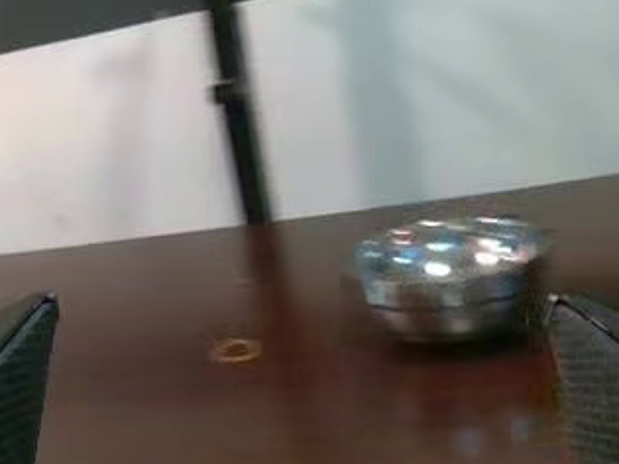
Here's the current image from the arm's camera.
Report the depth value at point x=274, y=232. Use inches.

The distance between the lens and point x=274, y=232 is 39.1 in.

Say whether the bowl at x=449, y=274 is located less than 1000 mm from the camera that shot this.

yep

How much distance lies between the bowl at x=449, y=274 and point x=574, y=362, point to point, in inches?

The direct distance between the bowl at x=449, y=274 and point x=574, y=362 works out to 18.6 in.

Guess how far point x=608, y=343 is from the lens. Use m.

Looking through the camera, point x=608, y=343 is about 0.098 m away.

